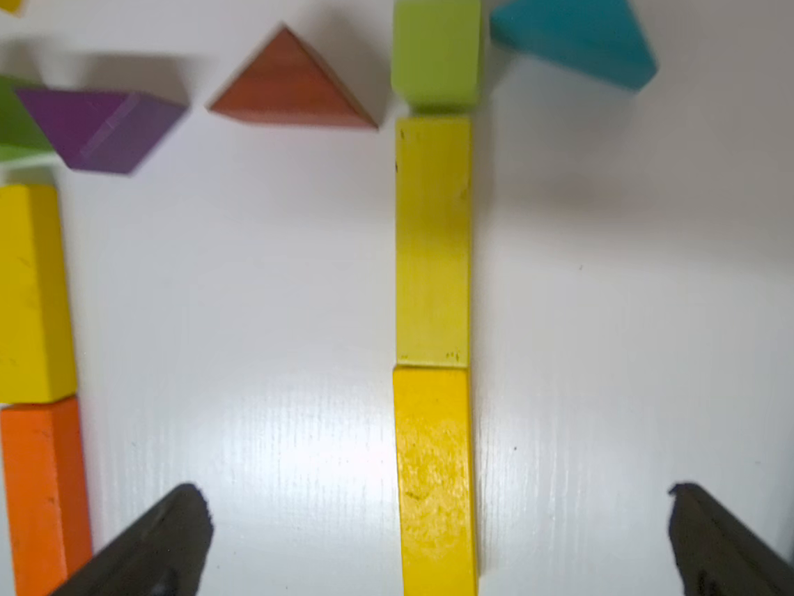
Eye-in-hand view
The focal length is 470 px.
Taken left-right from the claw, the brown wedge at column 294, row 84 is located 5.2 cm to the left.
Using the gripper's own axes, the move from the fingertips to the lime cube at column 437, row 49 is 0.1 cm to the right, 7.3 cm up and 11.6 cm forward.
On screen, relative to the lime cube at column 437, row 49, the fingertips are lower.
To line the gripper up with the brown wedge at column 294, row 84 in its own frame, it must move 6.1 cm up.
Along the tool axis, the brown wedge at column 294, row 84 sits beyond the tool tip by 11.7 cm.
